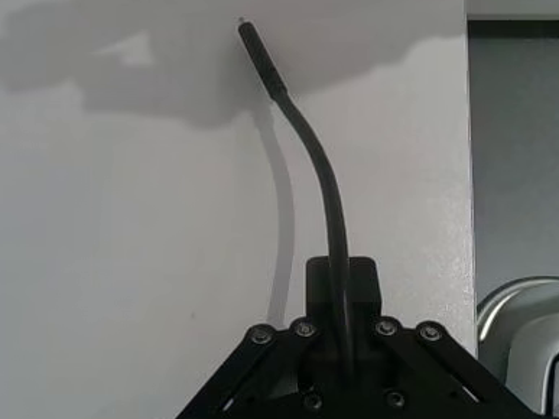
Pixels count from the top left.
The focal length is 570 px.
Can you estimate how far the spot at pixel (142, 357) is from the spot at pixel (132, 38)? [inches]
approx. 5.7 in
Can you estimate how far the spot at pixel (413, 49) is from the spot at pixel (91, 385)? [inches]
approx. 8.1 in
Can you estimate how far the spot at pixel (506, 252) is from the spot at pixel (228, 224)? [inches]
approx. 28.4 in
At what distance from the camera does the spot at pixel (91, 385) appear? [inches]
approx. 7.4 in
For my depth test, please say which of the spot at pixel (506, 252) and the spot at pixel (191, 226) is the farther object.
the spot at pixel (506, 252)
Which is closer to where the photo was taken from, the spot at pixel (132, 38) or the spot at pixel (142, 357)?
the spot at pixel (142, 357)
